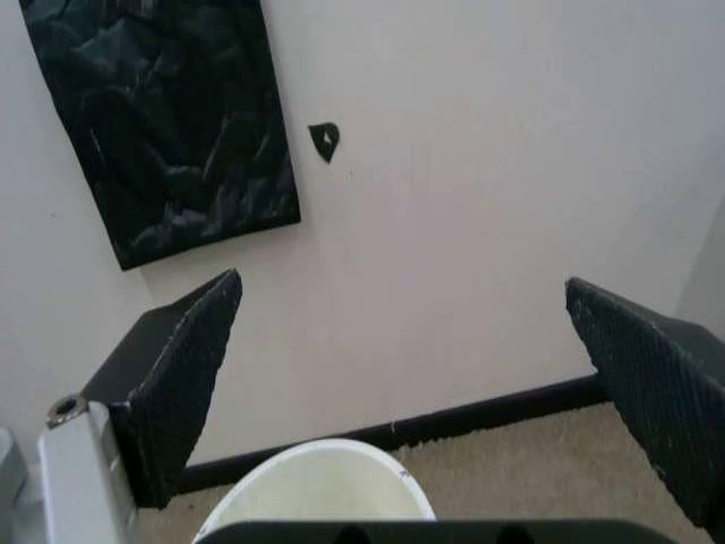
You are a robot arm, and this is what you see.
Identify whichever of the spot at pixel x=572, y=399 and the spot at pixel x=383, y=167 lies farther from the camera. The spot at pixel x=572, y=399 sits farther back.
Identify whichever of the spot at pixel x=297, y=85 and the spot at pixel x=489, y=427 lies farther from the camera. The spot at pixel x=489, y=427 sits farther back.
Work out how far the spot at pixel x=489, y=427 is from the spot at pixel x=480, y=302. It comes to 0.218 m.
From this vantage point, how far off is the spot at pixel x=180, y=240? The depth is 0.577 m.
